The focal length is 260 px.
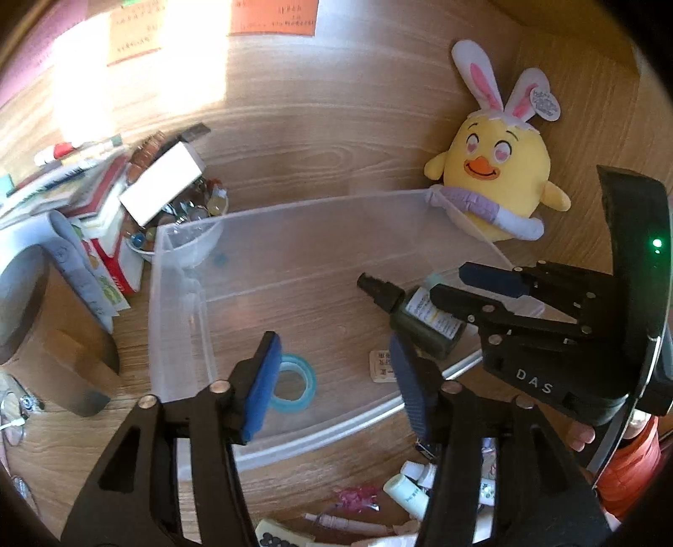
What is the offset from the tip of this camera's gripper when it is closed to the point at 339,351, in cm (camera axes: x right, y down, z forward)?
(0.3, 2.7, 6.3)

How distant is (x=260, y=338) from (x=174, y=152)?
164mm

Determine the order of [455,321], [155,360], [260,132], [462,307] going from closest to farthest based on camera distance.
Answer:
1. [155,360]
2. [462,307]
3. [455,321]
4. [260,132]

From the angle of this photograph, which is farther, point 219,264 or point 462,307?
point 219,264

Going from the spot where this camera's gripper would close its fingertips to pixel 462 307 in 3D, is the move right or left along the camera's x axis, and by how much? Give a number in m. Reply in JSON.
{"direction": "right", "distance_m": 0.078}

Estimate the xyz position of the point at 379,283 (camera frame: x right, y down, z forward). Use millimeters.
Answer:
(34, 9, 204)

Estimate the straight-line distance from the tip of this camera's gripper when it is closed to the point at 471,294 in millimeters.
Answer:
89

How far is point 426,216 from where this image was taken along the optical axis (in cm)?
26.0

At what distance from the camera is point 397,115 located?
0.278m

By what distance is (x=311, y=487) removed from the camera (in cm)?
12.3

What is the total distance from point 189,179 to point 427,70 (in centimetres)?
29.9

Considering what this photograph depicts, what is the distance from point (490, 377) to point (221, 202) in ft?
0.956

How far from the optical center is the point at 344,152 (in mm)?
295

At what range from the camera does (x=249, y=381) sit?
7.9 cm

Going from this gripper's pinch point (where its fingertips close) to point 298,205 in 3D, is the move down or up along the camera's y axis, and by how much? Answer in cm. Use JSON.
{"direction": "up", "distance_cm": 8.5}

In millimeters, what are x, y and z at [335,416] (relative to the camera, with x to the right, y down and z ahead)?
(0, 100, 158)

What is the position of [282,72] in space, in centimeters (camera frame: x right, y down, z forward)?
(-5.4, -19.8, 19.6)

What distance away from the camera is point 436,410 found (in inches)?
2.68

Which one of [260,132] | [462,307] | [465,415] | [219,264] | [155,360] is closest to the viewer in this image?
[465,415]

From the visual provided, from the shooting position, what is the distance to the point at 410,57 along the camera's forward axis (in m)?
0.219

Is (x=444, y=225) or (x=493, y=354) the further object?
(x=444, y=225)

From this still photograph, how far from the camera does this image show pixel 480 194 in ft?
0.828

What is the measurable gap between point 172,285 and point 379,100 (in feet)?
0.945

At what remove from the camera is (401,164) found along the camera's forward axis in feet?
1.116

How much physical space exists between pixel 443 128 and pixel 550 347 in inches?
13.32

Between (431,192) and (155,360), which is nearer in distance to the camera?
(155,360)

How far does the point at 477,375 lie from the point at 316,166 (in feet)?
0.932
